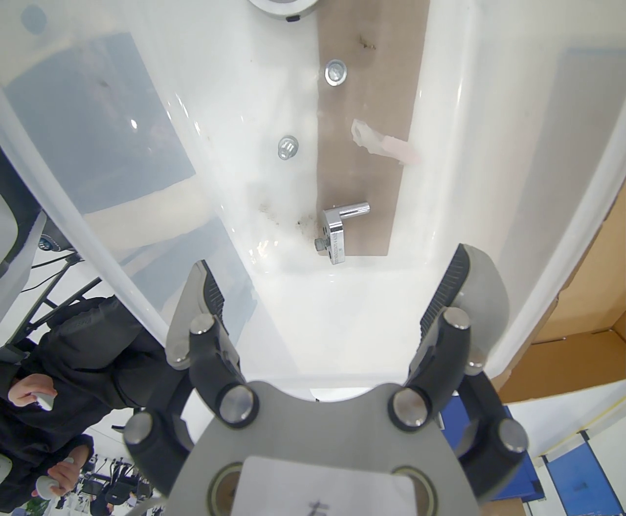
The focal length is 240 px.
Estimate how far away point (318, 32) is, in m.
0.121
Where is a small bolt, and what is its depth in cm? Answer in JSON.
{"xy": [287, 147], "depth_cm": 15.7}
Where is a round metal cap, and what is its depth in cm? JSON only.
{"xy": [335, 72], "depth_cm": 13.2}
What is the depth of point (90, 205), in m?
0.086
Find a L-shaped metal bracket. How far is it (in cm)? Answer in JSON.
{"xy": [338, 232], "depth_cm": 17.1}
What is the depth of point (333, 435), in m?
0.053
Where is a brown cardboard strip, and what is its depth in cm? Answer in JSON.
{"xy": [372, 28], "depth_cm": 12.0}
